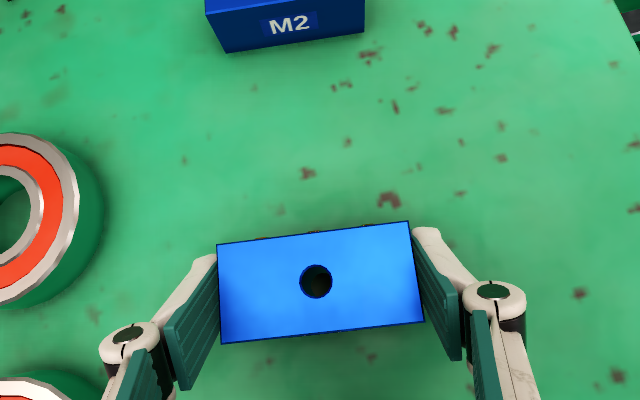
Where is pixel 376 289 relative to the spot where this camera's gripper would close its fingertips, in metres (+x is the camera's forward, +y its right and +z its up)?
(-0.007, 0.023, -0.001)

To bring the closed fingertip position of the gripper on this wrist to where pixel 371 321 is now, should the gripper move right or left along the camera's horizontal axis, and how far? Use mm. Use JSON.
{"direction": "right", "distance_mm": 21}

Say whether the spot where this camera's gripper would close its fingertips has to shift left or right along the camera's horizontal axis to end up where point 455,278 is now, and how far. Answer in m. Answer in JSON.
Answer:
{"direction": "right", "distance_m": 0.044}

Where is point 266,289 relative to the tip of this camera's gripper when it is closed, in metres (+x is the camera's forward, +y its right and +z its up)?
(-0.003, -0.020, -0.002)

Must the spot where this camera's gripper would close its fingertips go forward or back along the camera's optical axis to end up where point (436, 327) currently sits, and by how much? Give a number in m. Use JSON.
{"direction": "back", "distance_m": 0.028}

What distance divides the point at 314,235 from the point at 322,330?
3.7 centimetres

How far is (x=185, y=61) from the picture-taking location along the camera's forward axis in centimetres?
24.2

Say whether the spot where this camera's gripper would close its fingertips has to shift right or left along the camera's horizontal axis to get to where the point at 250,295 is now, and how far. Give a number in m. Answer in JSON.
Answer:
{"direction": "left", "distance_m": 0.027}

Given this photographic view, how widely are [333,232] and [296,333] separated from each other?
0.04 m

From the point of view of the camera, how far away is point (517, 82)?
0.722 feet

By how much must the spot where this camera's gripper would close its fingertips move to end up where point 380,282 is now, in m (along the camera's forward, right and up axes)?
(-0.006, 0.025, 0.002)

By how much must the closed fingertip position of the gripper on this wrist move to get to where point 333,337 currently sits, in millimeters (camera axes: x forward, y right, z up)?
(29, 8, -31)

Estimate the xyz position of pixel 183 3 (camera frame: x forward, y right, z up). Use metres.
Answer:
(0.252, -0.083, 0.119)

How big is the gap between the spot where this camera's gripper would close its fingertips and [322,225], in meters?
0.05

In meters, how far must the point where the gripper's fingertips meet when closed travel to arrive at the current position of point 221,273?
0.04

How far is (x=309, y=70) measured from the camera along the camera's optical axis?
0.23 m

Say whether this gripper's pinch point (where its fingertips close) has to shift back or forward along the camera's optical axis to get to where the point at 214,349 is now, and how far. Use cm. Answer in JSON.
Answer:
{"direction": "forward", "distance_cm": 3.2}

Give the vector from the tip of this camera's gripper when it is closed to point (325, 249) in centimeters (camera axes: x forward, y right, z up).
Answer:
(-0.1, 0.3, 1.4)

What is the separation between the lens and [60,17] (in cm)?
25.8

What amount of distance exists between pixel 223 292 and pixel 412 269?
0.249 ft
